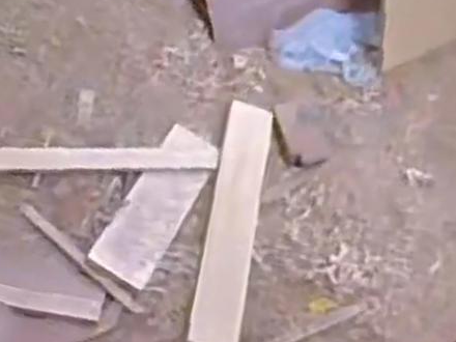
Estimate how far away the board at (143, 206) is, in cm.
148.3
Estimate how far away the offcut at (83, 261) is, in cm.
139.7
